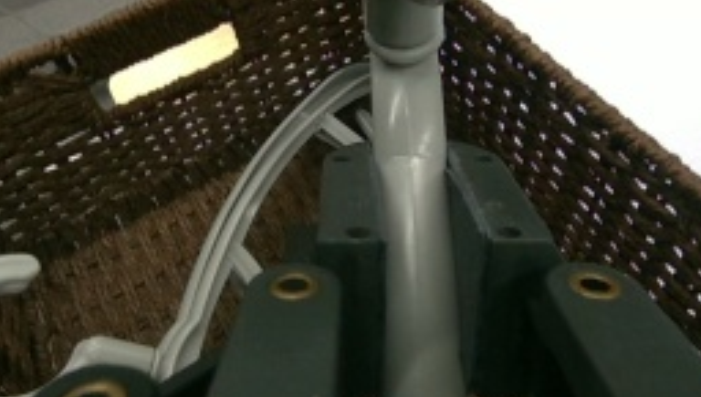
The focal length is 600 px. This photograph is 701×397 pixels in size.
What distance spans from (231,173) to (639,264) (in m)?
0.233

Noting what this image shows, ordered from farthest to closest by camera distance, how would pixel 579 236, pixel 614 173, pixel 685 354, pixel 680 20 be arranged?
pixel 680 20, pixel 579 236, pixel 614 173, pixel 685 354

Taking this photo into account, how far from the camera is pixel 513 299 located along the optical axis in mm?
79

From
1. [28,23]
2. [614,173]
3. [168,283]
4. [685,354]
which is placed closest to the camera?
[685,354]

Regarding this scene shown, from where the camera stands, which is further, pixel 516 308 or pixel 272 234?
pixel 272 234

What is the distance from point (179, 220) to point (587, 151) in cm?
22.5

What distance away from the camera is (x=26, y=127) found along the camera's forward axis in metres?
0.288

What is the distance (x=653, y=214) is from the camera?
0.225 m

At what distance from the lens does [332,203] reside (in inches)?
3.48

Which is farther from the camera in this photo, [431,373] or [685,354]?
[431,373]

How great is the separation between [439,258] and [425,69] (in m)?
0.040

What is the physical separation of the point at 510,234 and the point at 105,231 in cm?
31.2

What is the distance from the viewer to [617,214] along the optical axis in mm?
244

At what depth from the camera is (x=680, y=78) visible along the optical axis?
396 mm

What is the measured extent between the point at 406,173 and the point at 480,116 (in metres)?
0.214

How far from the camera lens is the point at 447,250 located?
0.308ft

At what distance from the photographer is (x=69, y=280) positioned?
12.94 inches

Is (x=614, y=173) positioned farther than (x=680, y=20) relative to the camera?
No

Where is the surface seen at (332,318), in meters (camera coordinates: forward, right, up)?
(0.068, -0.002, -0.013)

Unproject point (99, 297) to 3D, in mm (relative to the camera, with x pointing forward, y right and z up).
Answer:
(321, -133, -52)

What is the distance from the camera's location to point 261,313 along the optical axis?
0.225 ft

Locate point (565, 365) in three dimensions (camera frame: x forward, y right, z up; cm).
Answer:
(6.5, 2.3, -1.8)
